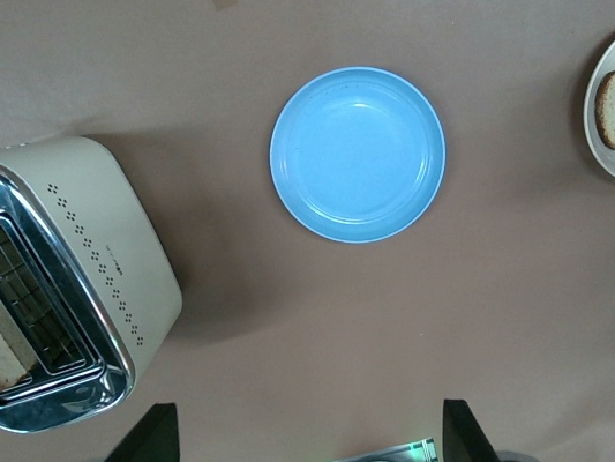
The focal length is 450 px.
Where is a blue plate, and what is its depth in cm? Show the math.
Location: (357, 140)
Endpoints: (270, 154), (444, 154)
Size in the image = 444 - 270 = 174 px
Actual size ≈ 19.8 cm
Depth = focal length * actual size / size in the image = 450 * 19.8 / 174 = 51.2 cm
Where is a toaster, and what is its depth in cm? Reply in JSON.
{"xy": [67, 258], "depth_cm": 36.6}
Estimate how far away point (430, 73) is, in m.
0.501
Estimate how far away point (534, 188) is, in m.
0.552
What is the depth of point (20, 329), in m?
0.383
